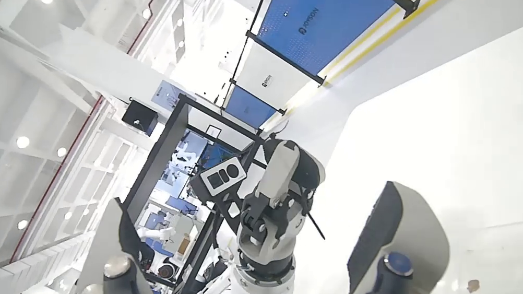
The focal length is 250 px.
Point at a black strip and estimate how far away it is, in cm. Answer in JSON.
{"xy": [319, 80], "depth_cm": 291.2}
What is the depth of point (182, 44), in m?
4.58
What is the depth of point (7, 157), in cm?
279.9
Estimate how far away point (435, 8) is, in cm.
166.0
